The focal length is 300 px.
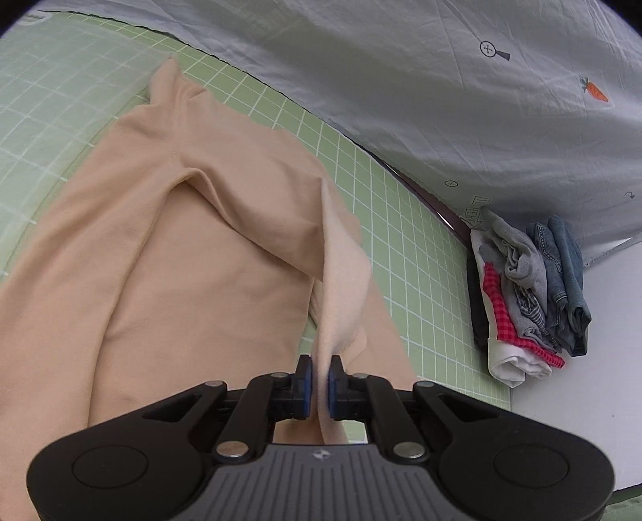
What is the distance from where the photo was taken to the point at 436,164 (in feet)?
1.615

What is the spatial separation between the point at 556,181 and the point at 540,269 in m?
0.198

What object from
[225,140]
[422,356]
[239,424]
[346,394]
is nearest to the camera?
[239,424]

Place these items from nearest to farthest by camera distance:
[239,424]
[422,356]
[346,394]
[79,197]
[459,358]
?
[239,424], [346,394], [79,197], [422,356], [459,358]

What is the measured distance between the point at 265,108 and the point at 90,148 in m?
0.255

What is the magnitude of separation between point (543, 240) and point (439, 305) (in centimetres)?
28.1

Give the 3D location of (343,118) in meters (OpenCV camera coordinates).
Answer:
(0.041, -0.302, 0.458)

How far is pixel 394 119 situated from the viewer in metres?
0.446

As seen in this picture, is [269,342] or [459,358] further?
[459,358]

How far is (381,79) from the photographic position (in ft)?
1.238

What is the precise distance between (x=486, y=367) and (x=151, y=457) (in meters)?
0.666

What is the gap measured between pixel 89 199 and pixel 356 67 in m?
0.411

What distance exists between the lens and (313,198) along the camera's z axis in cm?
32.4

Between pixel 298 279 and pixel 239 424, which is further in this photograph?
pixel 298 279

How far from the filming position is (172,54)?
27.8 centimetres

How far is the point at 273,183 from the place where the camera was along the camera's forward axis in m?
0.301

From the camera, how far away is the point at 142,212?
0.617ft

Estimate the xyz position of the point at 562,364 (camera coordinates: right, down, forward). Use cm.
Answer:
(55.9, 16.7, 50.8)

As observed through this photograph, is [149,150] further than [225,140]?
No

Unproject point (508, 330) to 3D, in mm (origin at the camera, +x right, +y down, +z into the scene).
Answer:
(340, 69, 462)

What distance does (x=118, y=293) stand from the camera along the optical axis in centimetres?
17.1

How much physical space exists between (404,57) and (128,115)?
38.1 centimetres

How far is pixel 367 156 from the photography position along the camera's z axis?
503 millimetres
